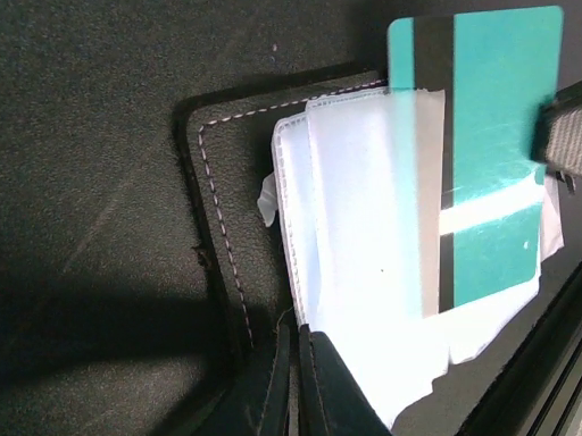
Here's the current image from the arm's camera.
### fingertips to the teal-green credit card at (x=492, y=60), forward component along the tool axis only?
5.3 cm along the approach axis.

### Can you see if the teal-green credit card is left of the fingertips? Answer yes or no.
no

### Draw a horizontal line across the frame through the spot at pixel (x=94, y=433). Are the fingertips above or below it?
In the frame, the fingertips are above the spot at pixel (x=94, y=433).

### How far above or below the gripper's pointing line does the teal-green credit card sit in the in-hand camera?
You need 5.3 cm up.

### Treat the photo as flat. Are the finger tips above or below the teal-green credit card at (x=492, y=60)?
In the photo, the finger tips are below the teal-green credit card at (x=492, y=60).

